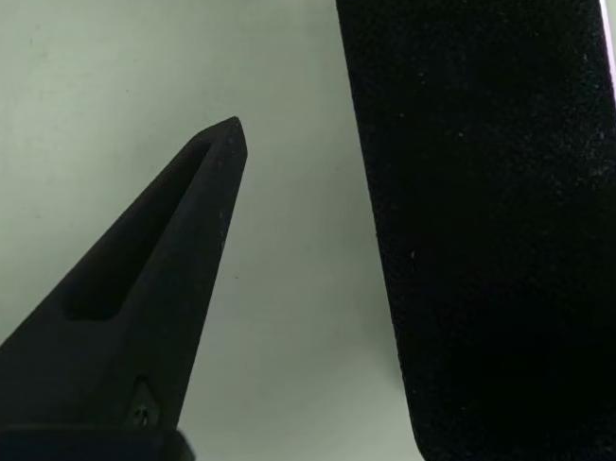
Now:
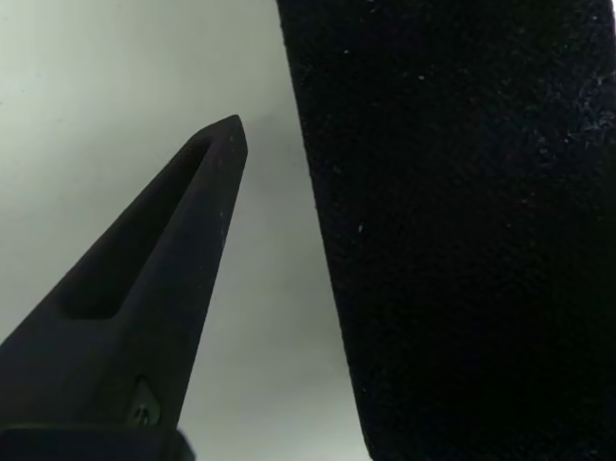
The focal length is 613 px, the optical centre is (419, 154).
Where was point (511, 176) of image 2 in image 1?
[533, 212]
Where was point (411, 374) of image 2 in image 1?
[453, 378]
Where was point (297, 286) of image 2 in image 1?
[356, 311]
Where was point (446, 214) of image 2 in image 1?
[481, 243]
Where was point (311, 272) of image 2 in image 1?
[368, 299]
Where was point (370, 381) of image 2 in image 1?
[420, 383]
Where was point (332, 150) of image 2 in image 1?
[390, 192]
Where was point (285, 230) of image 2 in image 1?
[346, 263]
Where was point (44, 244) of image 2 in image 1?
hidden
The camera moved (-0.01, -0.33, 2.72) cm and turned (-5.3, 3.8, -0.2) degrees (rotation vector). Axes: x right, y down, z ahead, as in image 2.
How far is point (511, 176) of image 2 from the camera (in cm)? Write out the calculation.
Match in image 1: (533, 212)
Lens distortion: small
With the camera's turn undone = (533, 212) rotated by (5.3, -3.8, 0.2) degrees = (491, 155)
Disparity in y = 155 − 176 = -21 px
Pixels from centre = 155 − 154 = 1 px
Depth = (focal length × move down − pixels from centre × move ahead) / disparity = (613 × (-0.33) − 1 × 2.72) / (-21) = (-202.29 − 2.72) / (-21) = -205.01 / (-21) = 9.8 cm
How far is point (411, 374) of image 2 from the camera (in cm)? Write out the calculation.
Match in image 1: (453, 378)
Lens distortion: small
With the camera's turn undone = (453, 378) rotated by (5.3, -3.8, 0.2) degrees = (411, 315)
Disparity in y = 315 − 374 = -59 px
Pixels from centre = 315 − 154 = 161 px
Depth = (focal length × move down − pixels from centre × move ahead) / disparity = (613 × (-0.33) − 161 × 2.72) / (-59) = (-202.29 − 437.92) / (-59) = -640.21 / (-59) = 10.9 cm
